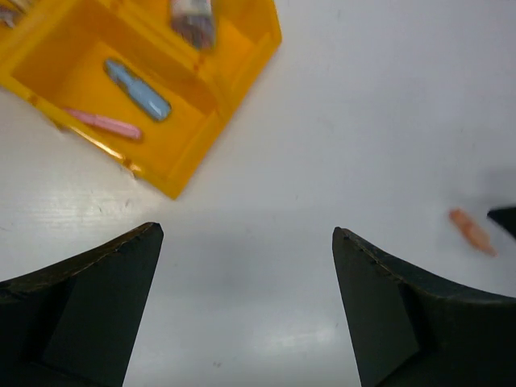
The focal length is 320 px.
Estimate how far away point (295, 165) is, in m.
0.416
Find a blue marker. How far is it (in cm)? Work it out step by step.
Pixel: (137, 89)
Edge pixels: (106, 60), (166, 116)
Apparent size = sqrt((166 - 106)^2 + (116 - 60)^2) = 82 px
Physical size: about 8.6 cm
Distance = focal length * physical size / apparent size = 320 * 8.6 / 82 = 33.6 cm
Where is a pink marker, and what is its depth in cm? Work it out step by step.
Pixel: (108, 124)
Edge pixels: (63, 108), (141, 134)
Apparent size = sqrt((141 - 63)^2 + (134 - 108)^2) = 82 px
Physical size: about 8.1 cm
Distance = focal length * physical size / apparent size = 320 * 8.1 / 82 = 31.6 cm
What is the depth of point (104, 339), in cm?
9.8
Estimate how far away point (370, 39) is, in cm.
46.9
